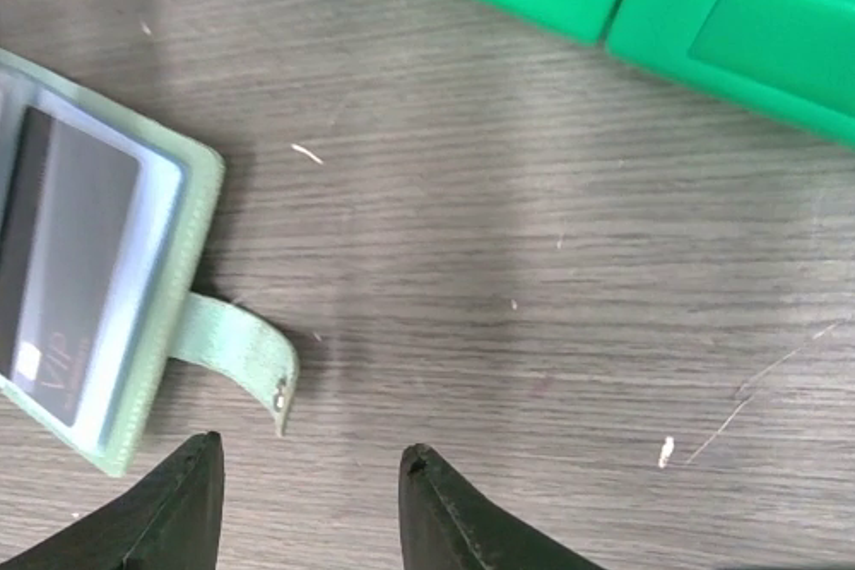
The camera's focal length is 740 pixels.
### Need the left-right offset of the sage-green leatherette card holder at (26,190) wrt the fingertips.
8.7 centimetres left

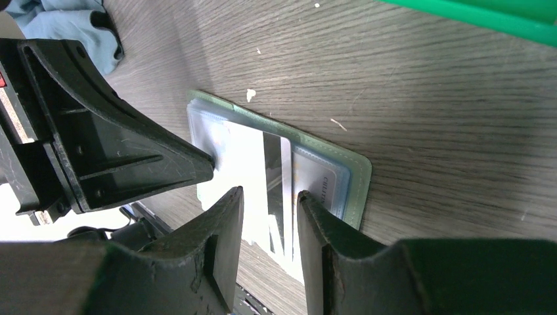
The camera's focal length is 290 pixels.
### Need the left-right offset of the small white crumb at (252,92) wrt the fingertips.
1.0 centimetres left

